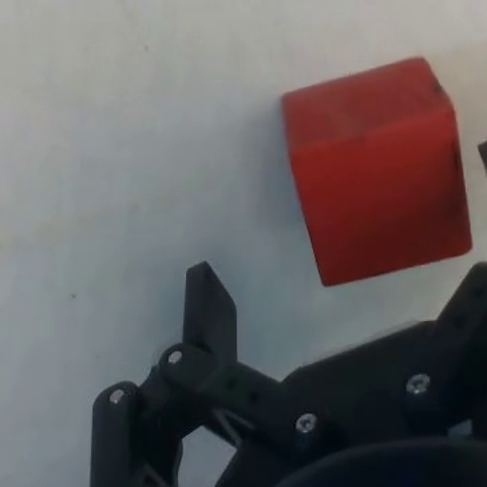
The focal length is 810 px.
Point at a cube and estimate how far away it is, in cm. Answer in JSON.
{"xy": [377, 167], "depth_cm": 23.9}
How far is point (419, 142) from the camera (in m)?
0.235
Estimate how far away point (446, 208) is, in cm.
24.7
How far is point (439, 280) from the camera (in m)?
0.319
